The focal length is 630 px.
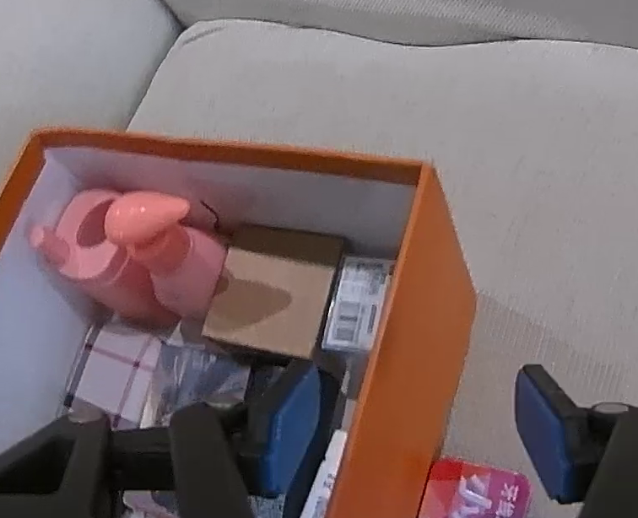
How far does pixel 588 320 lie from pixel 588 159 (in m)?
0.104

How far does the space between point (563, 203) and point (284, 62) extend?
0.873ft

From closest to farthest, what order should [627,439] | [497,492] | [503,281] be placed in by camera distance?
[627,439] < [497,492] < [503,281]

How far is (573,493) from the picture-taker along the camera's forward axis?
0.088 m

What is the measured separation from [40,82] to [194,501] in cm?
54.9

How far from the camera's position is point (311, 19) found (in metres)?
0.524

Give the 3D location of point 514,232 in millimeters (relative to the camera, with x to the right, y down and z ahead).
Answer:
(110, -15, 346)

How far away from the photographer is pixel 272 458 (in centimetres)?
9.8

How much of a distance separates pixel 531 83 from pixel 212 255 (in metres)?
0.237

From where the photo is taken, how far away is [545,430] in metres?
0.099

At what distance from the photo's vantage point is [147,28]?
0.584 meters

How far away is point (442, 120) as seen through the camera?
0.409 m

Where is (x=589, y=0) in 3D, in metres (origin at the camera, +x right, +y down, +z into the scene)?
(0.188, -0.185, 0.393)

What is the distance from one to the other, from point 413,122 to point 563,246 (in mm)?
142

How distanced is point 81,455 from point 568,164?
1.113 feet

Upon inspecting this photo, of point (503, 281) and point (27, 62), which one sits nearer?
point (503, 281)

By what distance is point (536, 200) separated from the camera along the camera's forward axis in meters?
0.351

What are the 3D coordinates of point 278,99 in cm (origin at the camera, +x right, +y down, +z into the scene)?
(-3.3, -12.4, 48.3)

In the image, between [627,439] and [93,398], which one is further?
[93,398]

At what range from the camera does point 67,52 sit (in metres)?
0.543

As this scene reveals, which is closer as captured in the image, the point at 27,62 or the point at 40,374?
the point at 40,374

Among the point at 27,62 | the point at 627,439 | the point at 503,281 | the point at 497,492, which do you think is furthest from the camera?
the point at 27,62

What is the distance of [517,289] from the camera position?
0.330m
